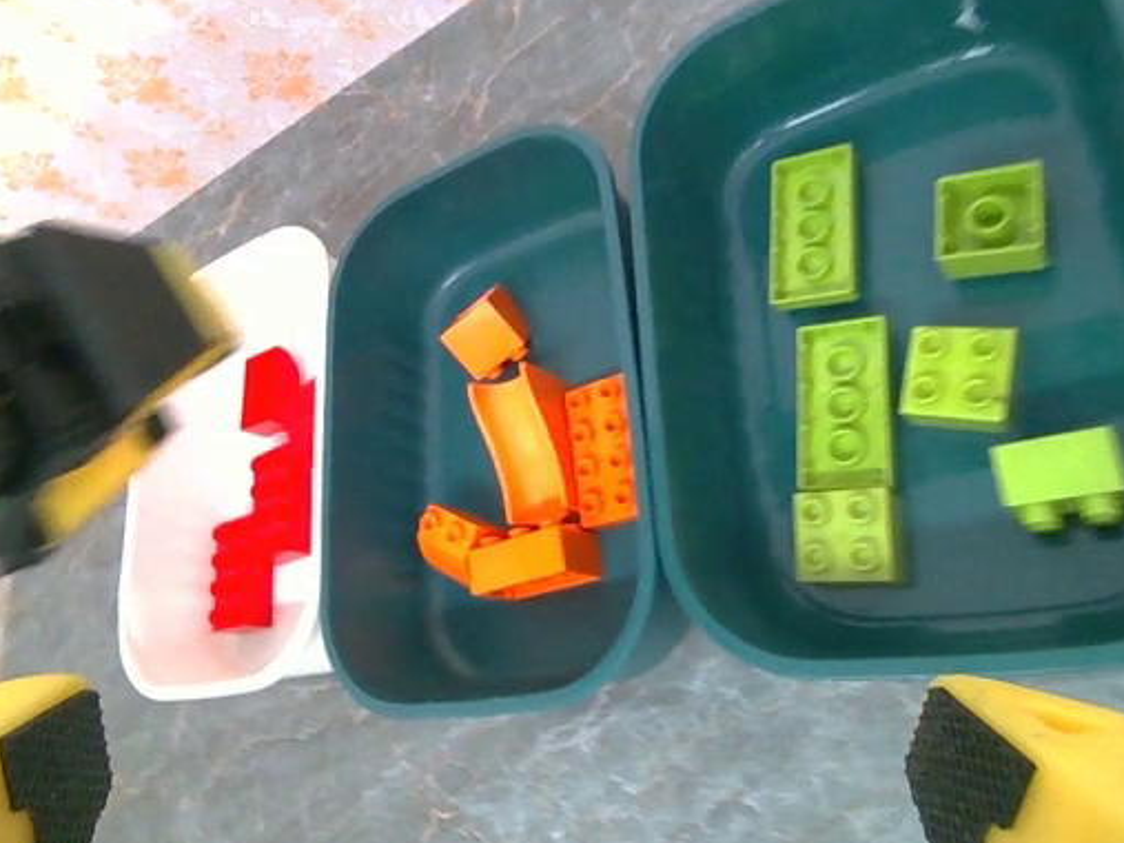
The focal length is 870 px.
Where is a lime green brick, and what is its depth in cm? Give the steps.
Position in the image: (845, 407)
Opposite edges: (843, 323), (846, 487)
Size in pixels = √((846 − 843)² + (487 − 323)²) = 164 px
True size ≈ 6.2 cm
Distance = focal length × true size / size in pixels = 870 × 6.2 / 164 = 32.9 cm
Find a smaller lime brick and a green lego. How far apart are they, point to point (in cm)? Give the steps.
Smaller lime brick: pixel (845, 529), depth ≈ 29.8 cm
Green lego: pixel (812, 185), depth ≈ 34.9 cm
Offset across the image ≈ 13.1 cm
Depth offset = 34.9 − 29.8 = 5.1 cm
Distance = √(offset across the image² + depth offset²) = √(13.1² + 5.1²) = 14.1 cm
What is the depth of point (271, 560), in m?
0.492
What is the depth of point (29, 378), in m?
0.216
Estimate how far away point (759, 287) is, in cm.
36.1
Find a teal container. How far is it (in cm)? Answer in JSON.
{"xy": [978, 43], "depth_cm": 32.5}
